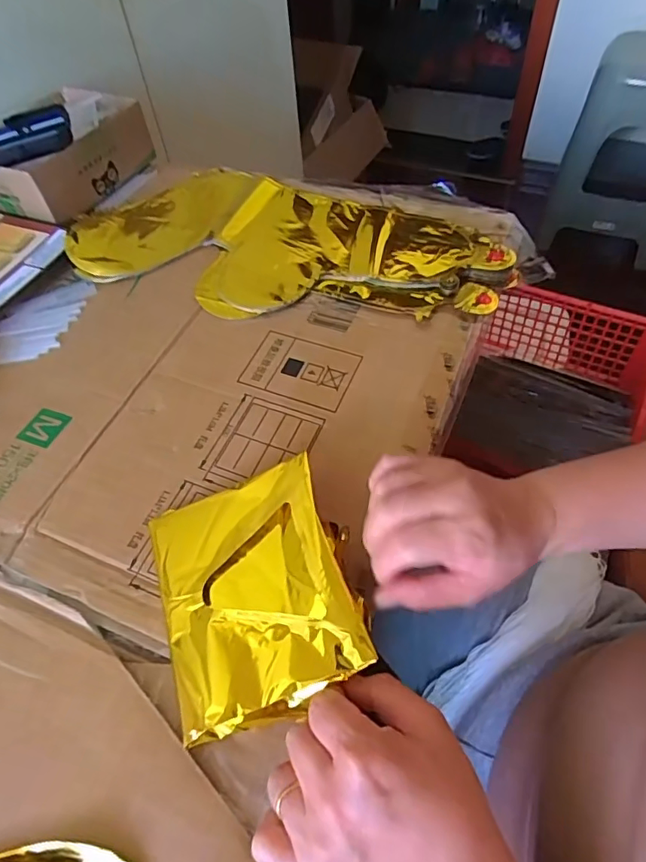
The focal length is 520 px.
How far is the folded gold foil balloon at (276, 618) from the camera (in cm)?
32.2
